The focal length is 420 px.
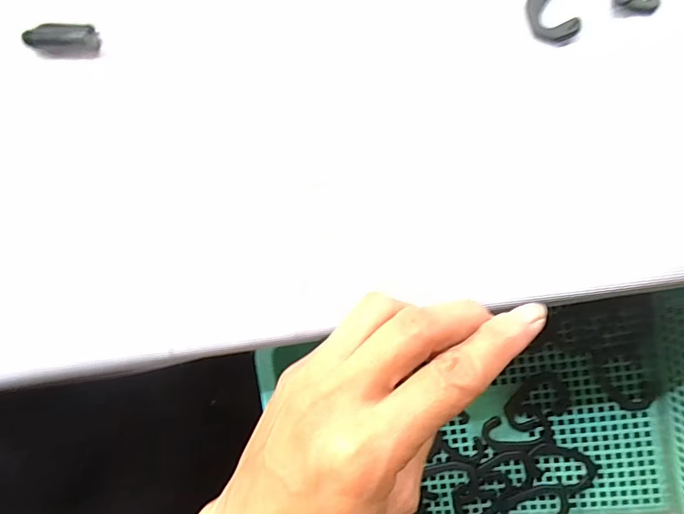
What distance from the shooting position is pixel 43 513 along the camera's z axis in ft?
1.302

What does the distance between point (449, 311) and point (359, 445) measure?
55 millimetres

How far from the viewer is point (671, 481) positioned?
0.322m

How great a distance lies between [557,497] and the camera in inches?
13.29

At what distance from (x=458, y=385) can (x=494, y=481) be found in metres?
0.271

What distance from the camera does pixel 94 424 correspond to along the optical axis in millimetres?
478

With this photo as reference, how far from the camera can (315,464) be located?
12.7cm

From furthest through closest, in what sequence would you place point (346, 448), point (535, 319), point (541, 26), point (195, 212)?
1. point (195, 212)
2. point (541, 26)
3. point (535, 319)
4. point (346, 448)

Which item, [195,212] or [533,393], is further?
[195,212]

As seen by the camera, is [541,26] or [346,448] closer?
[346,448]

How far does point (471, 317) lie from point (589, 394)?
0.807ft

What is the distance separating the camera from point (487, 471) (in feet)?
1.126

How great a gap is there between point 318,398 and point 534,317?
8.1cm

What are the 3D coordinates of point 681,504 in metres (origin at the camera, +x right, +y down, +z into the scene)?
(0.258, 0.188, 0.317)

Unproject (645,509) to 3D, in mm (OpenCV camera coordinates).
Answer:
(237, 198, 327)

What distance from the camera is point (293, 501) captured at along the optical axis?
13.0 cm

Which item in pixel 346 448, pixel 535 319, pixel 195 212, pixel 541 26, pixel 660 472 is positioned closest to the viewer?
pixel 346 448

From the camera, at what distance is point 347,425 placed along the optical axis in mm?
128

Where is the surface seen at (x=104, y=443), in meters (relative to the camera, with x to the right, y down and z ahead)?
(-0.280, 0.220, 0.493)

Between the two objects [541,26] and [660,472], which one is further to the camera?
[660,472]

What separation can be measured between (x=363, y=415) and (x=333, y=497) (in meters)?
0.025

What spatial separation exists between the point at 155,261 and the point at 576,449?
2.828 ft

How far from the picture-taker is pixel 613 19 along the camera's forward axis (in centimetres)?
19.0
